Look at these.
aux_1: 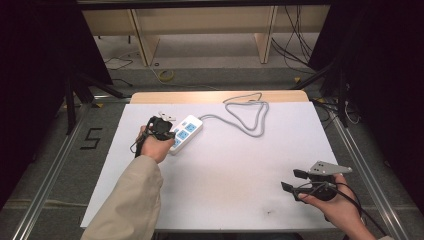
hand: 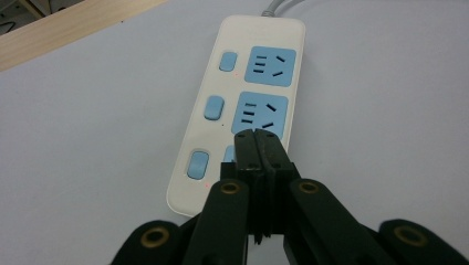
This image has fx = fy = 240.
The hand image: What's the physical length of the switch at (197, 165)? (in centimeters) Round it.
A ruler laid along the switch at (197, 165) would read about 2cm.
